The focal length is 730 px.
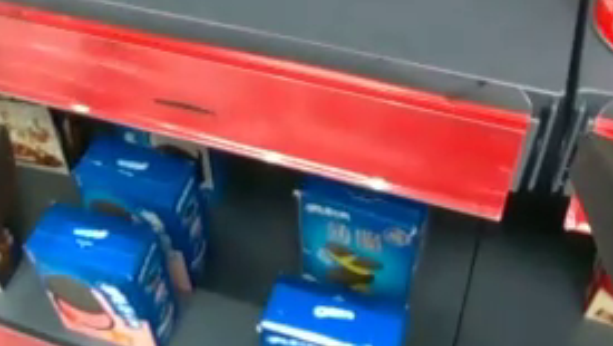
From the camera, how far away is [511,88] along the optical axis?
0.25m

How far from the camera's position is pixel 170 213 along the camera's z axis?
0.57 meters

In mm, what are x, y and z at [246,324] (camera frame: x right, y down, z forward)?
(-53, 133, 634)

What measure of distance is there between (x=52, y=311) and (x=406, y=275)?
320 mm

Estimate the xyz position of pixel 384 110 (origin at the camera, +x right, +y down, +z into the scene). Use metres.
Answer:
(0.027, -0.022, 0.262)

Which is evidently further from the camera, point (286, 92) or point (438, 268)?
point (438, 268)

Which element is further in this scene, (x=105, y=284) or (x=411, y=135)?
(x=105, y=284)

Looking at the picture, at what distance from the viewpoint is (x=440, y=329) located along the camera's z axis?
0.63m

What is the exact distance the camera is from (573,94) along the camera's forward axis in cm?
25.1

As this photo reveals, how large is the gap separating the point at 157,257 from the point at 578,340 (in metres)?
0.36

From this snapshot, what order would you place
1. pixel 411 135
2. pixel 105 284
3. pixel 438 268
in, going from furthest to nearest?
pixel 438 268, pixel 105 284, pixel 411 135

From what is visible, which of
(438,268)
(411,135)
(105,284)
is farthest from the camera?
(438,268)

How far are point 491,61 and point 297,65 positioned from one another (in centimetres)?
6.8

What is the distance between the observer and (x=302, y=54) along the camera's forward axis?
271 millimetres

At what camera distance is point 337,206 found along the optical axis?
55.5 centimetres

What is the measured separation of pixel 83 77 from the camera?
0.974ft

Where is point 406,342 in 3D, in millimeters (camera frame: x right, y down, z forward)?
(84, 144, 627)

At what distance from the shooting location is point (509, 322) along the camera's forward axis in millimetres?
638

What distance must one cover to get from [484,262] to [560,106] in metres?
0.44

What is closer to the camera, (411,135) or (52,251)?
(411,135)

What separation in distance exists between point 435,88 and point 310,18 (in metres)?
0.06

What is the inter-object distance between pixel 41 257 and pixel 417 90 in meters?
0.40

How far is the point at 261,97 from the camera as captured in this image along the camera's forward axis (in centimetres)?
27.6
